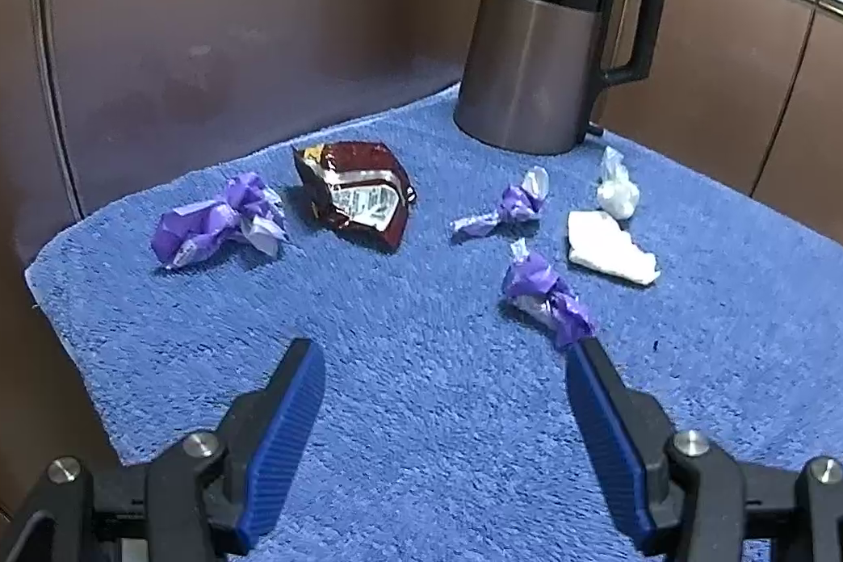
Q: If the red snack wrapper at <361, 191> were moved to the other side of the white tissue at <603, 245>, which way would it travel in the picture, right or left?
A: right
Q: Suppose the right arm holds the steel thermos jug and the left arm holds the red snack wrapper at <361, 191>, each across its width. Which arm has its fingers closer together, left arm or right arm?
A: left arm
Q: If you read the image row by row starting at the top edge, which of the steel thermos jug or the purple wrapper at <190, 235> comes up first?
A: the steel thermos jug
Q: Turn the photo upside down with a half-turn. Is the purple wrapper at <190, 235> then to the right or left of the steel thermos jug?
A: right
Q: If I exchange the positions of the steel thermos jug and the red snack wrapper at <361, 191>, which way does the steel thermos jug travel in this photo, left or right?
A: left
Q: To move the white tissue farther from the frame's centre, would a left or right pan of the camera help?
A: left
